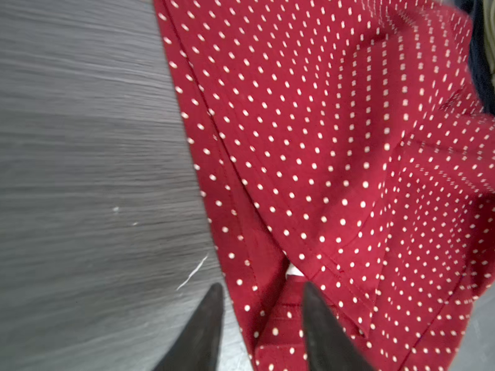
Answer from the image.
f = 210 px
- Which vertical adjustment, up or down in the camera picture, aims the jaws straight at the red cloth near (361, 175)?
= up
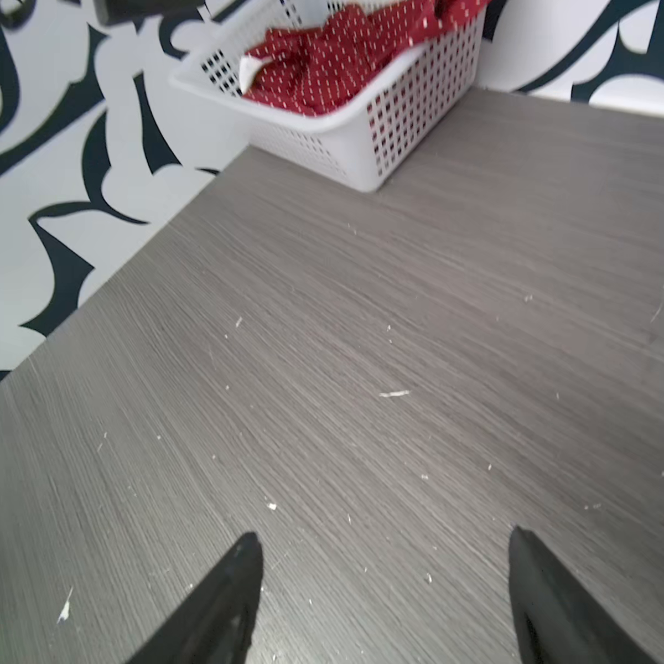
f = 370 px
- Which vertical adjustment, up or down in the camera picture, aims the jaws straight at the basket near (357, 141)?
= up
